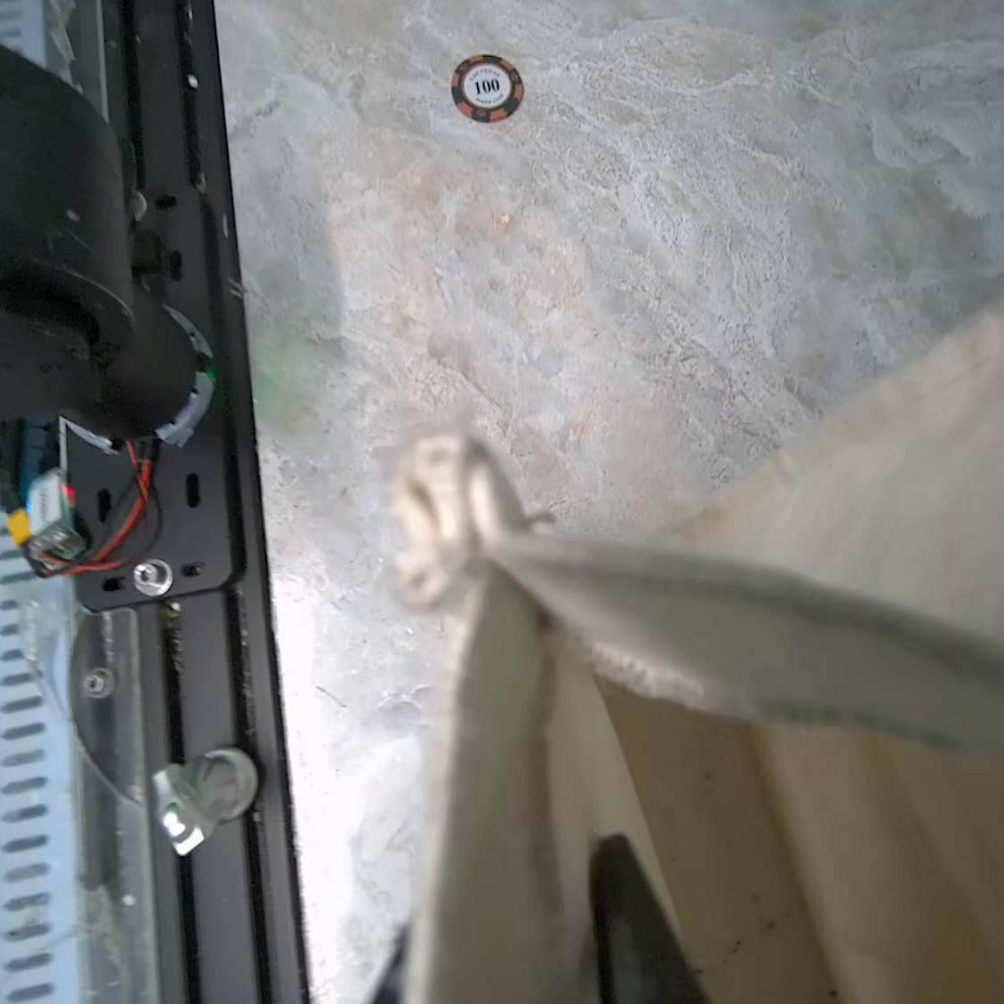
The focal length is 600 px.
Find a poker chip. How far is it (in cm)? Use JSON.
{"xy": [487, 87], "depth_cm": 34.7}
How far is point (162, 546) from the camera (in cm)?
28.3
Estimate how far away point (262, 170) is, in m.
0.333
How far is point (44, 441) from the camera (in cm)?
27.6
